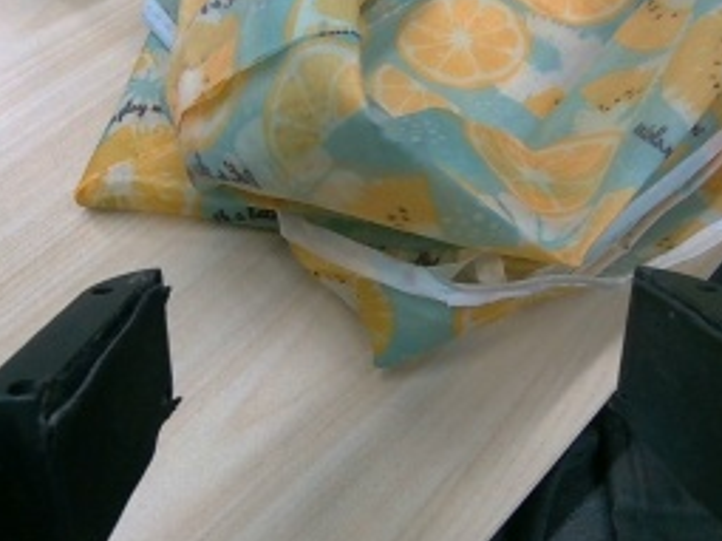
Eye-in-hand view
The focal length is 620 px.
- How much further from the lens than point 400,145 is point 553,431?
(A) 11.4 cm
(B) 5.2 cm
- B
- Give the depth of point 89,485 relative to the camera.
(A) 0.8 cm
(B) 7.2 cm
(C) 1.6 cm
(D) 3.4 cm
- B
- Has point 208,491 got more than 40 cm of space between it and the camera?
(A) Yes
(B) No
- B
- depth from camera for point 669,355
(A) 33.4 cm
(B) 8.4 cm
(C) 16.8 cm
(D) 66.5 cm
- B
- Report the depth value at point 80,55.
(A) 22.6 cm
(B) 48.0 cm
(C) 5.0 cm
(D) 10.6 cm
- A
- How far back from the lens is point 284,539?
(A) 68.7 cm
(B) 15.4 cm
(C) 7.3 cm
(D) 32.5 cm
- B
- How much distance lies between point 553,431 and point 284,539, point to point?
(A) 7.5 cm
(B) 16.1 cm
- A
